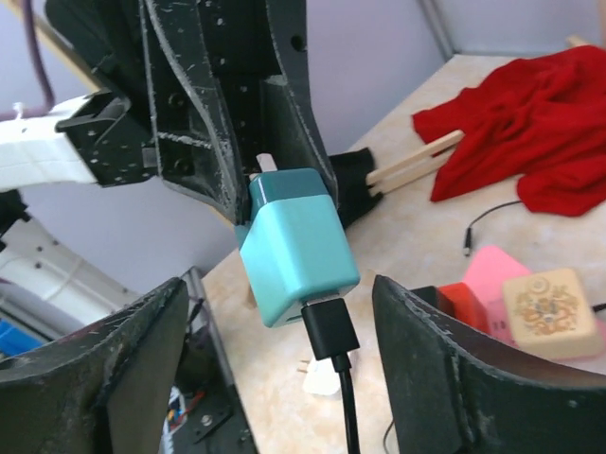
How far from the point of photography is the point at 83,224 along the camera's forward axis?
764mm

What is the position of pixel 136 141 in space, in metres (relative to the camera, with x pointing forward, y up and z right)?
(0.284, 0.060, -0.117)

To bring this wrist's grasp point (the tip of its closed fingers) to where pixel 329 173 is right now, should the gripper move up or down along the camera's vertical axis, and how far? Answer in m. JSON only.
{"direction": "up", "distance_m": 0.041}

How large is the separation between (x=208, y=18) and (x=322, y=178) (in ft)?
0.318

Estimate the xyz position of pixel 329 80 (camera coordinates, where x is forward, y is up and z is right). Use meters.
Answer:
(0.846, 0.301, 0.055)

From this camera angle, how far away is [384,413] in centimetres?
11.3

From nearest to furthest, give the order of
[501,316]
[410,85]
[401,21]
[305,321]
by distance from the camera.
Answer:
1. [305,321]
2. [501,316]
3. [401,21]
4. [410,85]

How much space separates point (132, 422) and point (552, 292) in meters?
0.325

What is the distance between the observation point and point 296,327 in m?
0.583

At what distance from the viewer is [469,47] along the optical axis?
0.842m

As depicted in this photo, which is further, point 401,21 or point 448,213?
point 401,21

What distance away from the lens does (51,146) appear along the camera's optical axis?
306 millimetres

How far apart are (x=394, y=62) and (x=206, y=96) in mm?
822

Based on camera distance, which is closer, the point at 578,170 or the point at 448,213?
the point at 578,170

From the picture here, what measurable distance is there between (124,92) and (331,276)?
0.223 meters

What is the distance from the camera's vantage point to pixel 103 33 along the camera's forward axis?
0.251 meters

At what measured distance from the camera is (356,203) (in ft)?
2.168

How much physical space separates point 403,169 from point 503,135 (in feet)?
0.527

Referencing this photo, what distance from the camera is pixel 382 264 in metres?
0.575

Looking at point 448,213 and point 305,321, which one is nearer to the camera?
point 305,321

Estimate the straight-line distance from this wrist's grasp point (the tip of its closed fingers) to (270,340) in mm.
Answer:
471

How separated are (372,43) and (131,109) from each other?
27.50 inches

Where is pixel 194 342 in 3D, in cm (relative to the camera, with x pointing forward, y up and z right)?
(66.6, -19.1, -17.9)

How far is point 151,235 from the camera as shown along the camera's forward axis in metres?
0.828

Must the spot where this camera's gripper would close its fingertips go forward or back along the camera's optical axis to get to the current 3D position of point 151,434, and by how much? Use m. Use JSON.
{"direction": "back", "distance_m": 0.052}

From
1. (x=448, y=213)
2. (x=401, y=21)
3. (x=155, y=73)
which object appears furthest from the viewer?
(x=401, y=21)

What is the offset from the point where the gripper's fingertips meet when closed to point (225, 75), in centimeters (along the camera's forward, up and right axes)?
(4.2, 9.3, -2.8)
